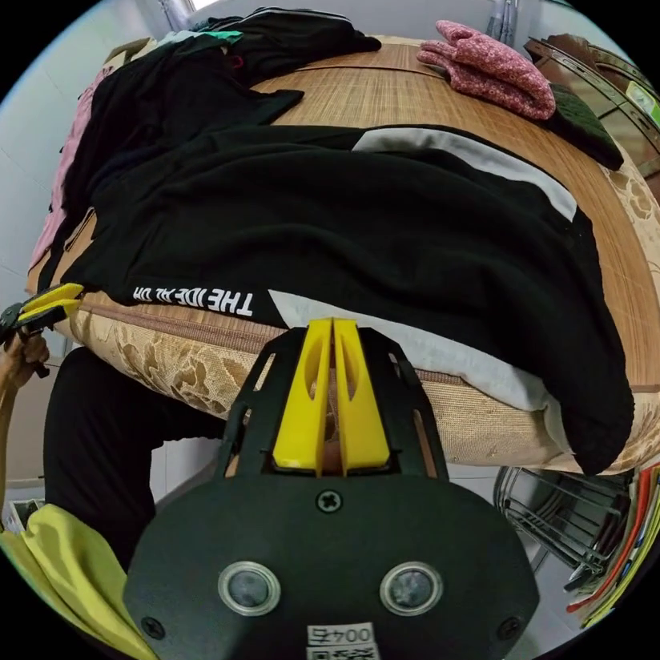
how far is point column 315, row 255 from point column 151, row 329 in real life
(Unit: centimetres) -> 22.7 cm or so.
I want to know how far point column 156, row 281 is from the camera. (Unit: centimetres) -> 23.8 cm from the camera.
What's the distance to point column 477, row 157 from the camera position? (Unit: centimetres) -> I'd estimate 21.6 cm.
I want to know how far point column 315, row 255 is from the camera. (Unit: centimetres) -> It's about 21.7 cm away.
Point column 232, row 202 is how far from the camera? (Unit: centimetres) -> Around 25.0 cm.
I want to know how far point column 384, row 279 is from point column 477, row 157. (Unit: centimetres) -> My estimate is 25.7 cm.
